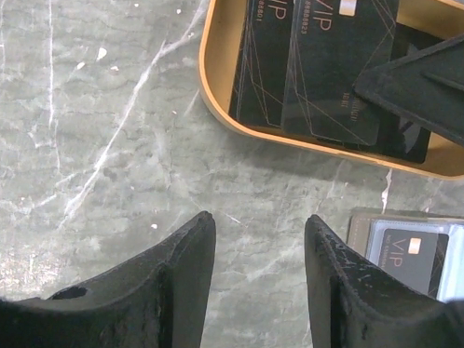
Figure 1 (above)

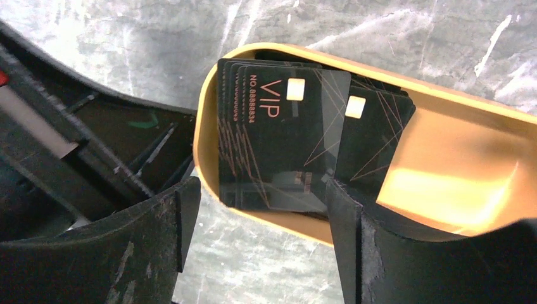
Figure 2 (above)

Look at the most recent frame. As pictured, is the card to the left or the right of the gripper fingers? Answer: right
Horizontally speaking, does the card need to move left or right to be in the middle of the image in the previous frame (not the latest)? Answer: left
